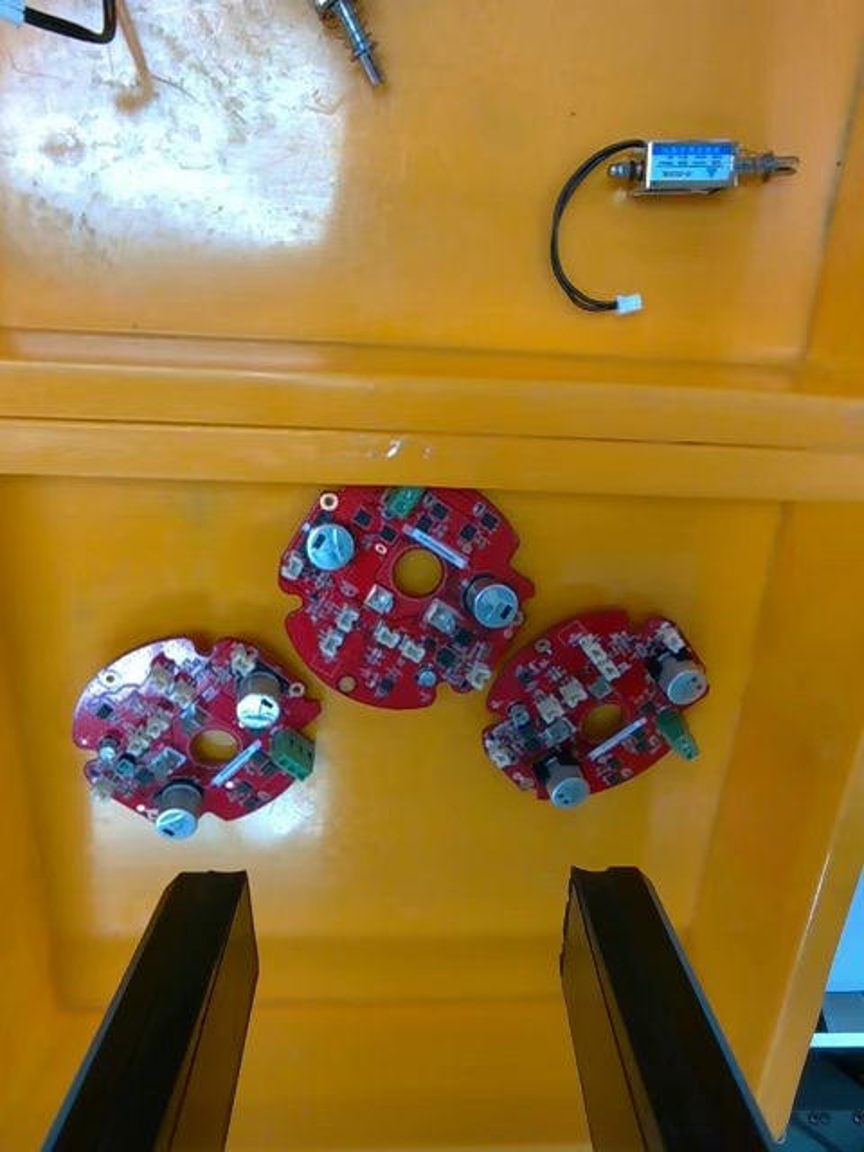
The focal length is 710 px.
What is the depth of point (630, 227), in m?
0.237
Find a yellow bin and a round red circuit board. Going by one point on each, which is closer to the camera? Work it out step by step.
Yellow bin: pixel (207, 278), depth: about 23.5 cm
Round red circuit board: pixel (548, 702), depth: about 27.8 cm
Depths: 23.5 < 27.8
Closer: yellow bin
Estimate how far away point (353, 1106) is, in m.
0.303
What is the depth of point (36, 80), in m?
0.214
